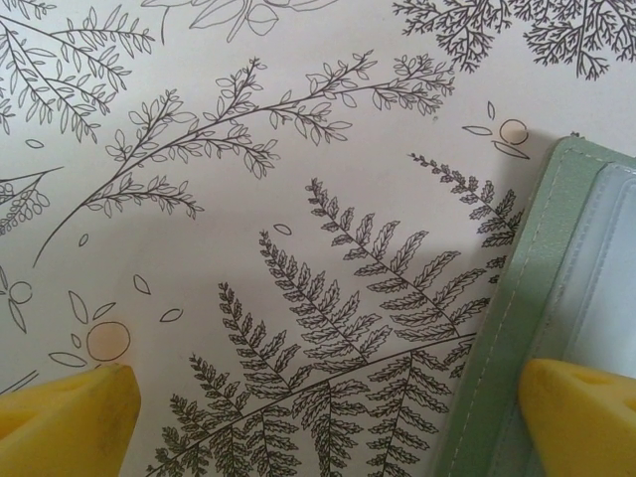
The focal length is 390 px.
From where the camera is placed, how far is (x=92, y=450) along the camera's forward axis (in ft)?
0.255

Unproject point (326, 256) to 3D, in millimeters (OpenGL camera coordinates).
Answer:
(1, -5, -105)

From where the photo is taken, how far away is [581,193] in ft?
0.311

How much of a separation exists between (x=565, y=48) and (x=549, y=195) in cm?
4.4

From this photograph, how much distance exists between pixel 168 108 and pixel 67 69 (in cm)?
3.6

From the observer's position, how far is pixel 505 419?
0.096m

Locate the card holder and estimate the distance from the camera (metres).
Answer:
(556,298), 0.094 metres

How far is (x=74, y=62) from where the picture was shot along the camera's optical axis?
0.117m

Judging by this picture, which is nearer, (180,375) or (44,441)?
(44,441)

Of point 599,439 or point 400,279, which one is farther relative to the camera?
point 400,279

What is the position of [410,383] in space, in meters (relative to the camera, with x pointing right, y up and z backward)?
(0.023, -0.037, -0.100)

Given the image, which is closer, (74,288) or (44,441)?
(44,441)

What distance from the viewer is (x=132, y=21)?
11.6cm

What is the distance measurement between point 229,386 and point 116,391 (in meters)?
0.028

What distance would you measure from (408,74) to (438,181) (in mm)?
32

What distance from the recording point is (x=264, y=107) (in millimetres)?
110

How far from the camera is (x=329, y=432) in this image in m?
0.101

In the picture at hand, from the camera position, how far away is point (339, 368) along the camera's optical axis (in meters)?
0.102
